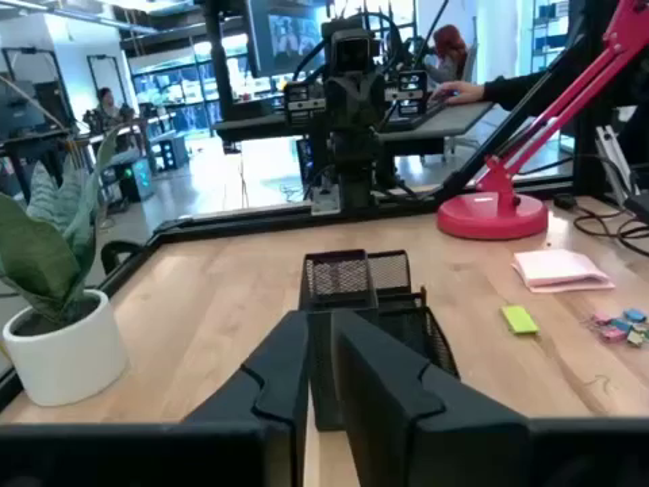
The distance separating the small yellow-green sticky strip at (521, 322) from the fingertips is 366 millimeters.
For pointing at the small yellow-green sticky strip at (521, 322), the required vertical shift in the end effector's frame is down.
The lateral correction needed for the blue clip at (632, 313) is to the right.
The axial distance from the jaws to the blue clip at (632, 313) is 248 millimeters.
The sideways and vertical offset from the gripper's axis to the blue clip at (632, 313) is 308 millimeters to the right and 131 millimeters down.
